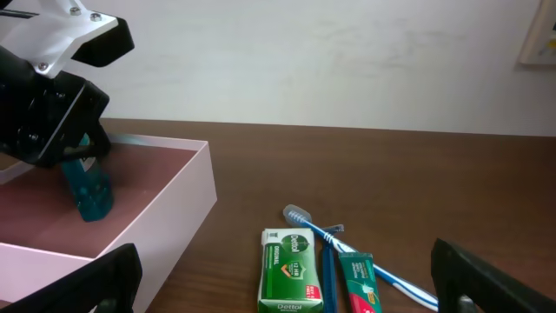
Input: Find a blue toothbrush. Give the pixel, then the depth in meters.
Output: [348, 248], 0.299 metres
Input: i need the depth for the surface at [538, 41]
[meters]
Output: approximately 0.492 metres
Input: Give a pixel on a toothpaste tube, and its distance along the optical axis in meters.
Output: [358, 283], 0.256 metres
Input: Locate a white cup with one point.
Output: no white cup in view
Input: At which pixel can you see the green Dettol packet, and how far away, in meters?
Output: [292, 269], 0.256 metres
